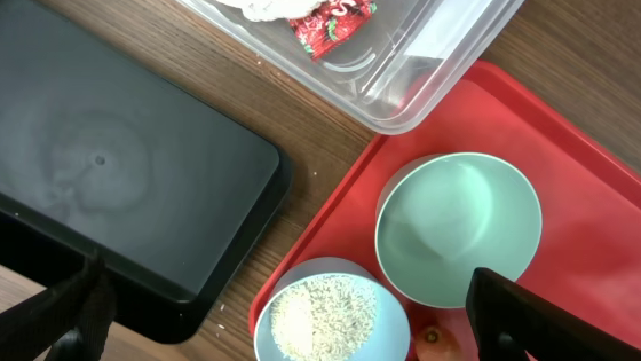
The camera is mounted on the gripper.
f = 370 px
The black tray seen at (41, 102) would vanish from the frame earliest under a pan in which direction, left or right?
right
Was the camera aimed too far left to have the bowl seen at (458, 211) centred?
yes
